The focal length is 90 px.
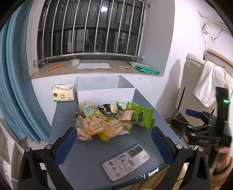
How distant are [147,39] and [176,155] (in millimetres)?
1207

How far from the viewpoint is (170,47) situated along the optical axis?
0.60 m

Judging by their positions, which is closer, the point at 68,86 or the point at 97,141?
the point at 97,141

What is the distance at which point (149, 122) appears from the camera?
1.064 feet

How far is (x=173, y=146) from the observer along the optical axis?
0.07 meters

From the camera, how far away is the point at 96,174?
0.667 ft

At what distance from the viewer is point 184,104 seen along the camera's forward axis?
0.70 metres

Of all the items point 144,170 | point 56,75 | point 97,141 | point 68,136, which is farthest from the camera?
point 56,75

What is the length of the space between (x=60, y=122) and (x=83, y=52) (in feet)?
2.67

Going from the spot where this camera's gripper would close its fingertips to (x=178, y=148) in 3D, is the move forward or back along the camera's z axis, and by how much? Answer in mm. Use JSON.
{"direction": "back", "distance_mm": 70}

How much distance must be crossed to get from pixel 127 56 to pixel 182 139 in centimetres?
141.5

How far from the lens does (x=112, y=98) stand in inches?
17.39

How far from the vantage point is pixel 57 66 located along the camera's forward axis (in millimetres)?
660

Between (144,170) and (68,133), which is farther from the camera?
(144,170)

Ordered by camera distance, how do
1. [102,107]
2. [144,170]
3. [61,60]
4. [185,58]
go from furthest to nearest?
[61,60] → [185,58] → [102,107] → [144,170]

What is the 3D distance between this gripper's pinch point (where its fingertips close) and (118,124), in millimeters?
185

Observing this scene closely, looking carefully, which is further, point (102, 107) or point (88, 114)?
point (102, 107)

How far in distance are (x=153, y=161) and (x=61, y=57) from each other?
48.56 inches

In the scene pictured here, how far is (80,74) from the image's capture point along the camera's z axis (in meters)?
0.56

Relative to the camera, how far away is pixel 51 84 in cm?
52.0

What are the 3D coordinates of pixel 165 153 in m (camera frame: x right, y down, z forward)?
(0.051, 0.053, 0.069)

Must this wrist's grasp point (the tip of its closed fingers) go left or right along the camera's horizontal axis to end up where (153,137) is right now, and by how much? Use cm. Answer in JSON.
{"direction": "right", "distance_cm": 5.0}

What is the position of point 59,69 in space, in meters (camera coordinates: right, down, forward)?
(-0.460, -0.257, 0.604)

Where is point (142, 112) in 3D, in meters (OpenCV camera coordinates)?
(0.115, 0.046, 0.357)

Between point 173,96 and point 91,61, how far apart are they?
1.11 metres

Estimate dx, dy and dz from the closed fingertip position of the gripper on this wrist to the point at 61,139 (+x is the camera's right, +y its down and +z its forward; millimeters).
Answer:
(-55, 5, -55)

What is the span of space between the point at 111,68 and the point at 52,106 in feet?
1.96
